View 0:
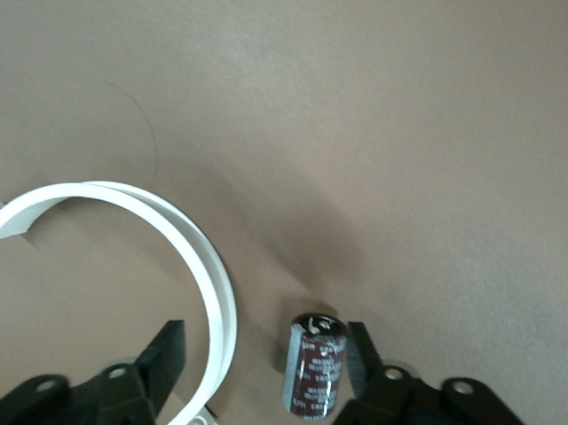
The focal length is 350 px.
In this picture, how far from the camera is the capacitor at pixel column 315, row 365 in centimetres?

17

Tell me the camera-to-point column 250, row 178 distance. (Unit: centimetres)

19

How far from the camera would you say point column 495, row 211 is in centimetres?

17

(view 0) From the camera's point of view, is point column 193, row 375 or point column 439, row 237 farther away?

point column 193, row 375

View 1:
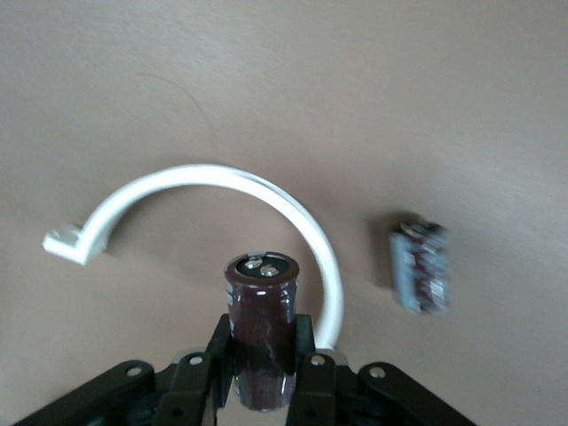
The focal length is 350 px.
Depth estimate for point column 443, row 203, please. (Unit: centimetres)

21

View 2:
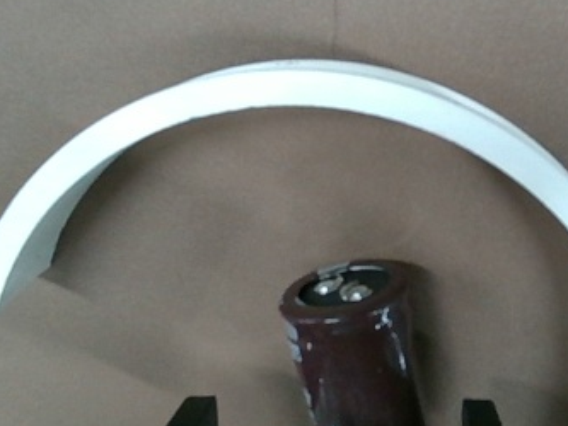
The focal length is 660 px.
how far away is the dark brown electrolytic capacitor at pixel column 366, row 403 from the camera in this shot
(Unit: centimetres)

14

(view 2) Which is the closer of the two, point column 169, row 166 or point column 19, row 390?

point column 169, row 166

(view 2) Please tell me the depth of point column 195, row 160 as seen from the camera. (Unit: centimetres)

16

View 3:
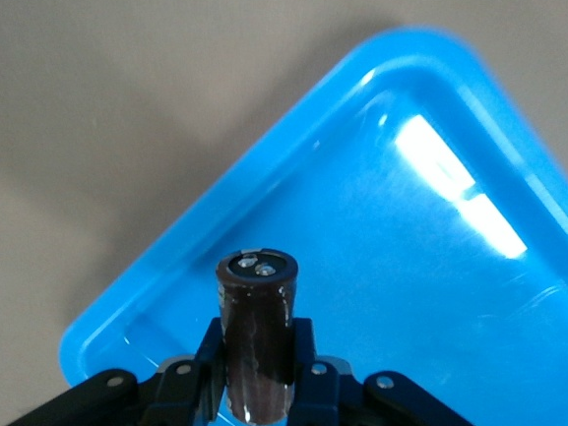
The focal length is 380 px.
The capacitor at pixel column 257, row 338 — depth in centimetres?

13

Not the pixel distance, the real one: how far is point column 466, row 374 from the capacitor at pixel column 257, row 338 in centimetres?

17

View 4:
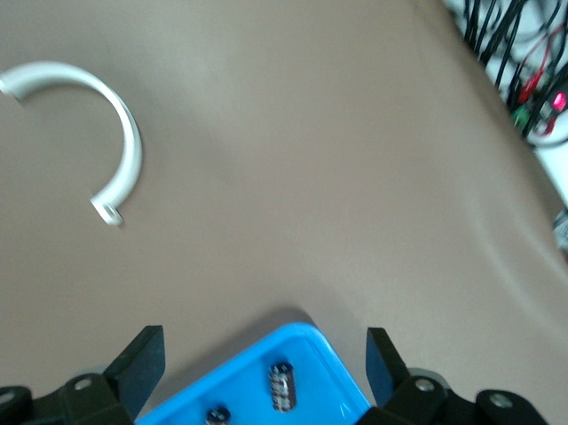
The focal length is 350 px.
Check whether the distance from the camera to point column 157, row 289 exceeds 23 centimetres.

Yes.

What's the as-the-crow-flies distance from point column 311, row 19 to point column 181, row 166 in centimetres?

22

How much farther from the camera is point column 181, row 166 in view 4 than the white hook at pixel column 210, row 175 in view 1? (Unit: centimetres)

20

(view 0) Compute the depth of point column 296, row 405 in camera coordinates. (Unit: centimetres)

18

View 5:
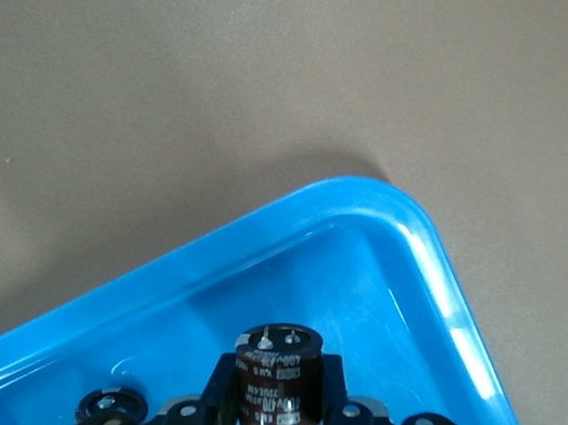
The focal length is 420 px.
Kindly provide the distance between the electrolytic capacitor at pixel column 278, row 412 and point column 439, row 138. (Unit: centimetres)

12

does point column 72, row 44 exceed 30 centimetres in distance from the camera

No.

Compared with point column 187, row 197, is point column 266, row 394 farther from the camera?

No.

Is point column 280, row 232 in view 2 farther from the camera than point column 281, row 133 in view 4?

No.

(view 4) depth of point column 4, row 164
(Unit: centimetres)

38

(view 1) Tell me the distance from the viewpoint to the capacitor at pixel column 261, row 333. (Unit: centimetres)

13

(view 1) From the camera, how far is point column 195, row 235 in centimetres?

22

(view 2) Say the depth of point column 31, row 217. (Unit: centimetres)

15

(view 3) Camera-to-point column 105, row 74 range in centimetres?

19

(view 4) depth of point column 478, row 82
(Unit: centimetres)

41

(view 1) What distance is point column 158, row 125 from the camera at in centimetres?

20

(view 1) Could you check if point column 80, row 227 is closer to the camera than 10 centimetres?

No.

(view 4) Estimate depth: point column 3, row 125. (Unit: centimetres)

38

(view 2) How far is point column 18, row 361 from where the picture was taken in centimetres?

19

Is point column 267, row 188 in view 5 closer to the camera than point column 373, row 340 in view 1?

Yes.

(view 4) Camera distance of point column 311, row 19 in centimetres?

39

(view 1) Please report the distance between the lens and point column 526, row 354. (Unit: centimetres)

23

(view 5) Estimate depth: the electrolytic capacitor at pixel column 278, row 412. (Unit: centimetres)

13

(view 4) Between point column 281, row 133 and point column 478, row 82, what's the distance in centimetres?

25

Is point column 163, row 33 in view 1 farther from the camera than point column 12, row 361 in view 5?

Yes.

